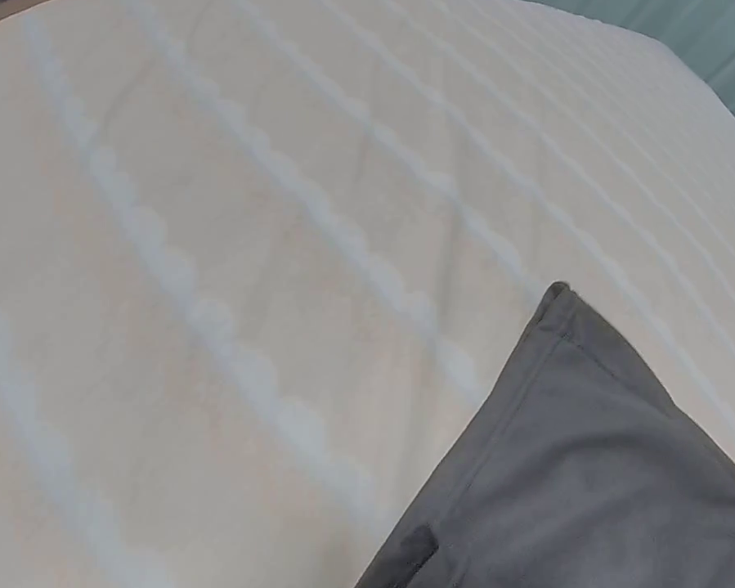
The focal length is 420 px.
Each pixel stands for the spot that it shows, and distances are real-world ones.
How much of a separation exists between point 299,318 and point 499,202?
6.11 inches

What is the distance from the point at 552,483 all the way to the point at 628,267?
0.193 metres

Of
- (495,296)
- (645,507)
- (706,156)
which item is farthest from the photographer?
(706,156)

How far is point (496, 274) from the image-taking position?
9.23 inches

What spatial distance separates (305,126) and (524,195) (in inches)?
5.82

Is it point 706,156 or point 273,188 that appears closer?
point 273,188

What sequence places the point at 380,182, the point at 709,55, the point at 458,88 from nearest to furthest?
the point at 380,182
the point at 458,88
the point at 709,55

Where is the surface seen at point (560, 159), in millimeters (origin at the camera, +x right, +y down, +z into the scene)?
(151, -120, 335)

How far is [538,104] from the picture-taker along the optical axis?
1.259 feet

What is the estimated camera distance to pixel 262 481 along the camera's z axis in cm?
15.1

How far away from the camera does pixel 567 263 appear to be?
0.259 m

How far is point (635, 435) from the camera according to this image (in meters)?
0.180

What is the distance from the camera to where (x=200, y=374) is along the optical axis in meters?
0.168

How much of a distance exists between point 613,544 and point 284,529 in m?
0.146

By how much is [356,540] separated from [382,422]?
4.9 centimetres

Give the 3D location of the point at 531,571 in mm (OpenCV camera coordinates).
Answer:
(60, 111, 138)

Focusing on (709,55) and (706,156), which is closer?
(706,156)

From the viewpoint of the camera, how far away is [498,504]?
0.507 feet

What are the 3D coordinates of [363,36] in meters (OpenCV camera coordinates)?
(-0.016, -0.218, 0.360)

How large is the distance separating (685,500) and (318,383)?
0.669 ft

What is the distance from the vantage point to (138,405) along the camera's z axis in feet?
0.516

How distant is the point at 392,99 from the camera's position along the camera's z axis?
0.311 m

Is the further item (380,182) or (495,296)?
(380,182)
